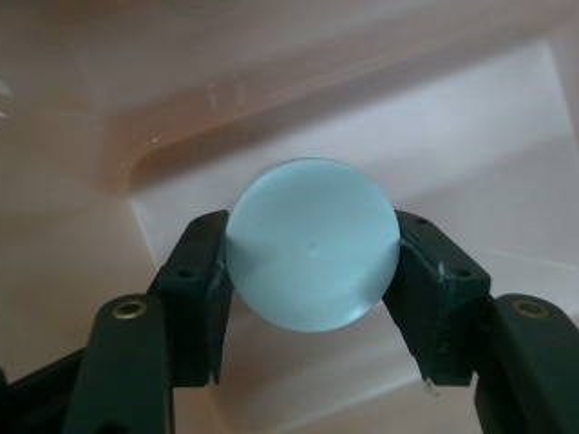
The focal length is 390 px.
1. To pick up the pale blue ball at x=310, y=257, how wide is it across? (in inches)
about 1.5 in
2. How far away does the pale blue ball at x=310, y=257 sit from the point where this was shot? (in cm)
about 8.5 cm
